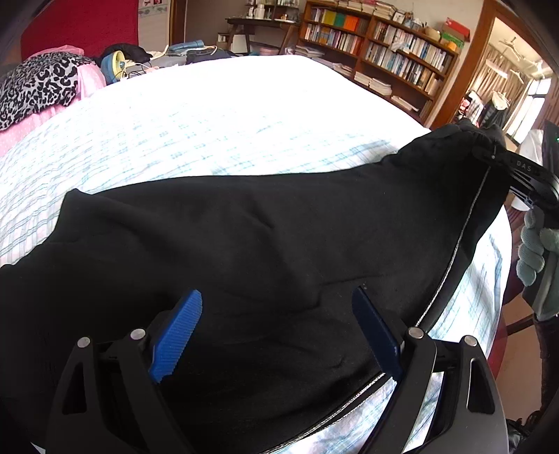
Measure how far the surface at x=242, y=215 and the surface at x=289, y=239 are from each other.
0.043 meters

How far is the surface at x=150, y=276 from me, looking through this camera?
0.141 meters

Less than 0.08 meters between the lens and the surface at x=242, y=215? (Y/N)
N

